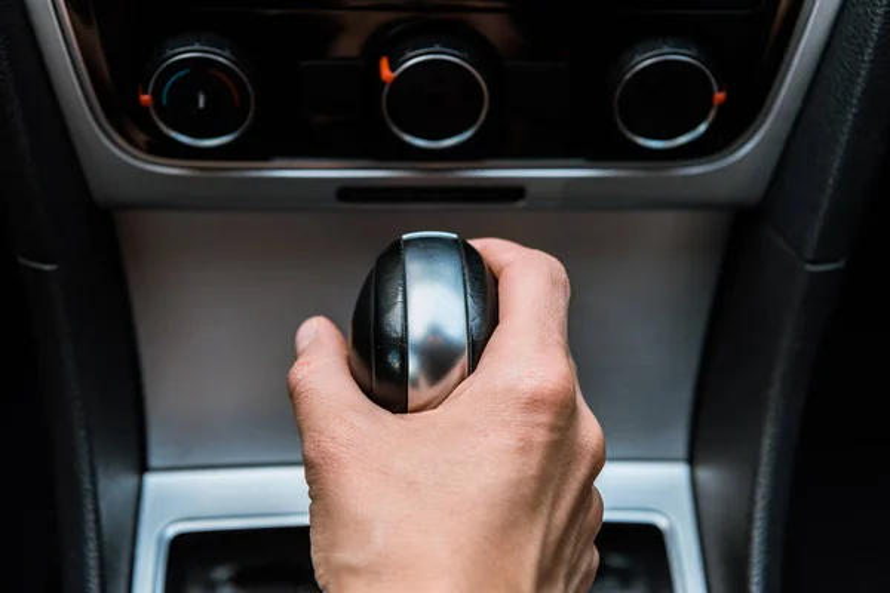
How far are the spot at (619, 134) and the spot at (749, 57) from each other? Give it in m. A rough figure will do. Leave out the unit.
0.06
How far are the chrome strip on knob at pixel (435, 317) and the climate control knob at pixel (433, 92) from each other? Give it in m. A rough figure will do. Leave out the unit.
0.13
How far are the spot at (107, 286) and the spot at (737, 473) from each other? Give it in m. A rough figure will do. Leave out the unit.
0.31
Which of the two, the spot at (737, 473) or the climate control knob at pixel (433, 92), is further from the camera?
spot at (737, 473)
depth of the chrome strip on knob at pixel (435, 317)
Give it in m. A rough figure will do. Leave out the unit.
0.55
